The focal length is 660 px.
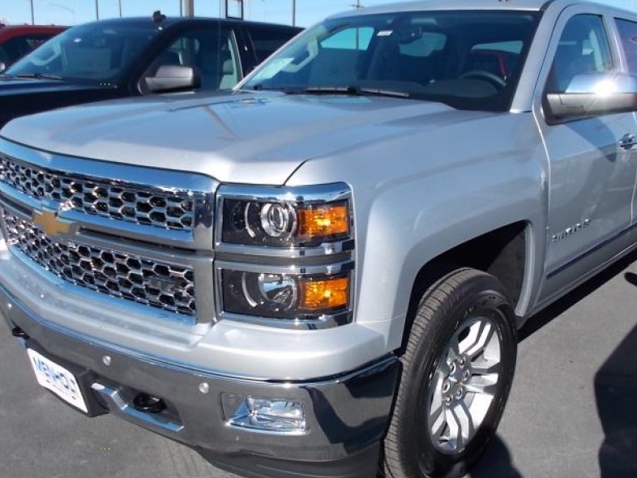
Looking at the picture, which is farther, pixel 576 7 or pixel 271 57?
pixel 271 57

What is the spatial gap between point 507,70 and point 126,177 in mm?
1820

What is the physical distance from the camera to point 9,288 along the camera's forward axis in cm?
265

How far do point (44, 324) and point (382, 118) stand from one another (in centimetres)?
142

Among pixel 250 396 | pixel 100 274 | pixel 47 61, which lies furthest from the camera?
pixel 47 61

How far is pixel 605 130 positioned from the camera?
3.27 metres

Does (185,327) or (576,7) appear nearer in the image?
(185,327)

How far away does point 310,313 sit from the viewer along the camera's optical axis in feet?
6.23

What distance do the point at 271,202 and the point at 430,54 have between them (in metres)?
1.84

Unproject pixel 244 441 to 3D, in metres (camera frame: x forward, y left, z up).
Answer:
(1.99, 0.22, -0.61)

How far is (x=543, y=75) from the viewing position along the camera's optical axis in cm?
289

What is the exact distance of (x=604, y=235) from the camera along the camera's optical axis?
136 inches

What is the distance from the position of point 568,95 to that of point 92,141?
1922 mm

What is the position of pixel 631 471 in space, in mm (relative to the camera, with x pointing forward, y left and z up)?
(2688, -1308, -970)

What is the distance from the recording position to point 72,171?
7.28 ft

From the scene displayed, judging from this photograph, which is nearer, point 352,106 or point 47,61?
point 352,106

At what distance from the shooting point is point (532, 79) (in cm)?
285

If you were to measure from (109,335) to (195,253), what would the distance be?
0.45 m

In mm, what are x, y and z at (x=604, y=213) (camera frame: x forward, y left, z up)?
(3354, -1491, 133)

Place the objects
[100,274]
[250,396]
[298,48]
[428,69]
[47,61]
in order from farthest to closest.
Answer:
[47,61]
[298,48]
[428,69]
[100,274]
[250,396]

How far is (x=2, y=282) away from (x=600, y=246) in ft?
9.47

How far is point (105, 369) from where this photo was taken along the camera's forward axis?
217 centimetres

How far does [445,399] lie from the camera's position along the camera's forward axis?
2.54 meters
